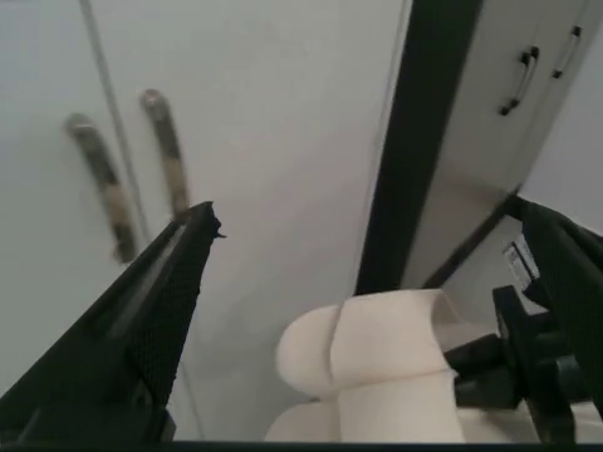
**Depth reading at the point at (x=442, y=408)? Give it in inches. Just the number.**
11

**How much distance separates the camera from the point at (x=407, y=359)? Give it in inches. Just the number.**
12

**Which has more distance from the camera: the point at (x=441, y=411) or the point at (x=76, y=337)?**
point at (x=441, y=411)

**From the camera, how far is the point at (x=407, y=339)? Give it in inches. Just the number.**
12

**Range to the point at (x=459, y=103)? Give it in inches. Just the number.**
19

